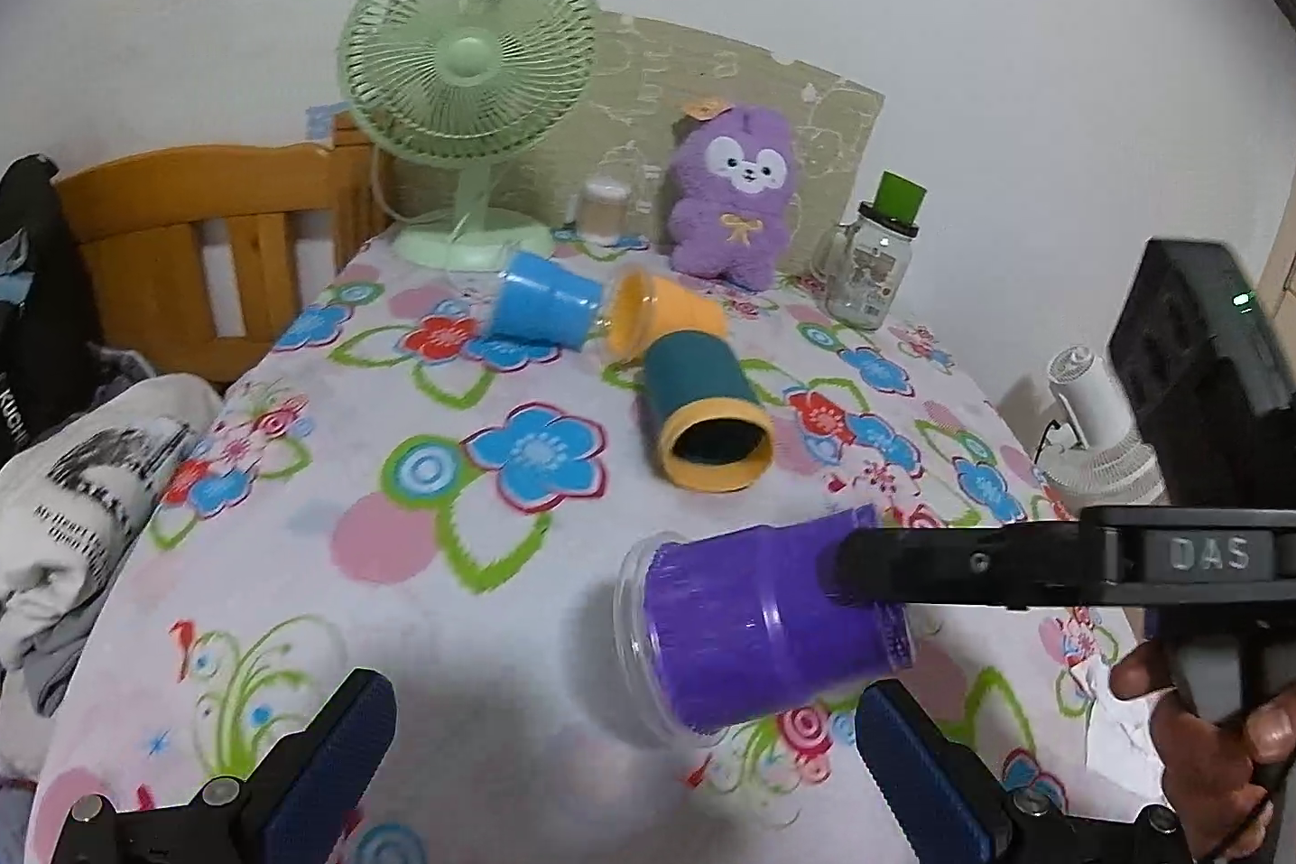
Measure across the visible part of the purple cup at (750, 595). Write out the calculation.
Physical size ≈ 5.9 cm
Edges: (732, 532), (784, 710)
Apparent size = √((784 - 732)² + (710 - 532)²) = 185 px
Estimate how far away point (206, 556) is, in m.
0.225
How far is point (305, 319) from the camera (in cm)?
38.9
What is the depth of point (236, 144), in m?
0.459
